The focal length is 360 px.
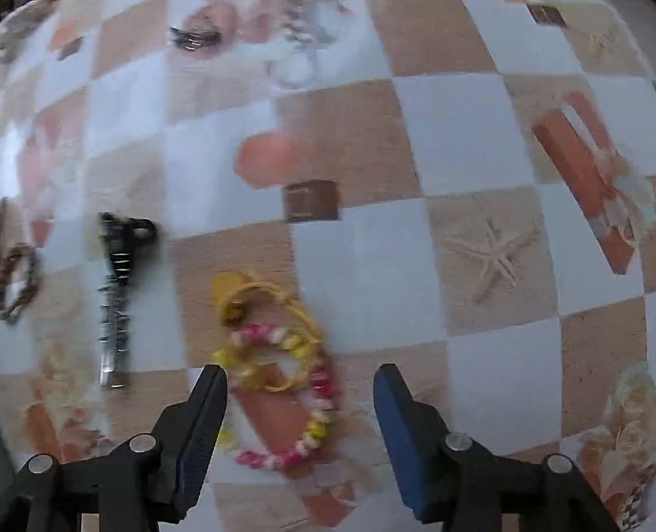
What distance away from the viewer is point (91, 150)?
0.607ft

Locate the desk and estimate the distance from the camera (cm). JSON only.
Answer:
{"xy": [425, 130], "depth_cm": 16.7}

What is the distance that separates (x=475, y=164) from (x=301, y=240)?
9.4 centimetres

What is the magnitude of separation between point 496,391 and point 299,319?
0.337 ft

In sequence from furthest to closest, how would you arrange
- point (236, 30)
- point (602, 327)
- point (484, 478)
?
point (236, 30), point (602, 327), point (484, 478)

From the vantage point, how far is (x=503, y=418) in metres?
0.152

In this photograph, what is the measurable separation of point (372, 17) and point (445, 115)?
76mm

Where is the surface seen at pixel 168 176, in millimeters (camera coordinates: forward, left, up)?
(177, 85, 50)

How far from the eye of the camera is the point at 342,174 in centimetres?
16.9

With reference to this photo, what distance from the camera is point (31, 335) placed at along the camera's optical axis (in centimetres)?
18.0

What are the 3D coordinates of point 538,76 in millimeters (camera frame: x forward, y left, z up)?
(162, -123, 110)

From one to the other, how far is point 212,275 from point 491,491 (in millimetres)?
151

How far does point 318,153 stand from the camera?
0.560 feet

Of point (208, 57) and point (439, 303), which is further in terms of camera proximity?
point (208, 57)

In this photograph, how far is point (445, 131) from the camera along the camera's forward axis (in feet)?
0.543

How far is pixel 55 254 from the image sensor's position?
182mm

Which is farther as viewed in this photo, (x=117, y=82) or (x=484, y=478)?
(x=117, y=82)

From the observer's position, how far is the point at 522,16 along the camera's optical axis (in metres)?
0.164
